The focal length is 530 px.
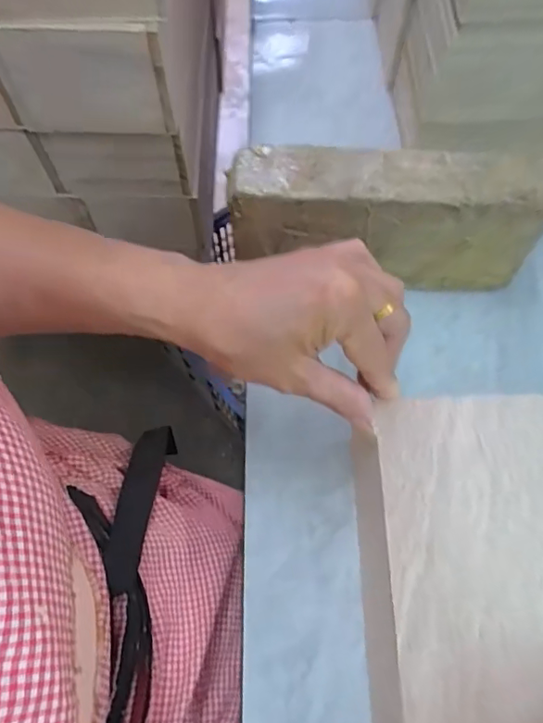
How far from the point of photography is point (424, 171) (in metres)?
0.349

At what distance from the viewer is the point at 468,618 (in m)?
0.256

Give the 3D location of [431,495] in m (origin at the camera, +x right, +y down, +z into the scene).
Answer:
(0.085, 0.072, 0.280)

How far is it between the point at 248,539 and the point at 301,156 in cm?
25.6

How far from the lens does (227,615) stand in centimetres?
37.3

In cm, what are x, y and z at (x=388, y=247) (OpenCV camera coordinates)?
(8.1, -7.9, 37.4)

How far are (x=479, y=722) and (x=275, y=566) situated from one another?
0.481ft

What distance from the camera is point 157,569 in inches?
13.64

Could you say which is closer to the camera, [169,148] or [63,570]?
[63,570]

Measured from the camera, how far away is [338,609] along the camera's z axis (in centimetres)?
33.6

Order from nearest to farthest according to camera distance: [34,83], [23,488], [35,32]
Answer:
[23,488], [35,32], [34,83]

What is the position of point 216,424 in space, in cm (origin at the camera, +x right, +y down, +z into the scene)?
(-11.6, 13.3, 109.4)

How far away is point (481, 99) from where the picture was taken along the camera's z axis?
404 millimetres

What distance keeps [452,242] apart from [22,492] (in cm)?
30.8

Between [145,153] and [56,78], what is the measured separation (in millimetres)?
97

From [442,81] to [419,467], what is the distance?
27.6cm

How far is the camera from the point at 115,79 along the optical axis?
40.6cm

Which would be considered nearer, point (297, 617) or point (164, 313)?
point (164, 313)

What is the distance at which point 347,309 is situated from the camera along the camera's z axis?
9.89 inches

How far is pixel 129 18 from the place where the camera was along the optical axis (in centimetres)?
36.4

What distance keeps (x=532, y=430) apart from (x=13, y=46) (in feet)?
1.389

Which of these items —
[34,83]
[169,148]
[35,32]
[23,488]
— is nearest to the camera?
[23,488]

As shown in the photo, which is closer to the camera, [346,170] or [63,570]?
[63,570]
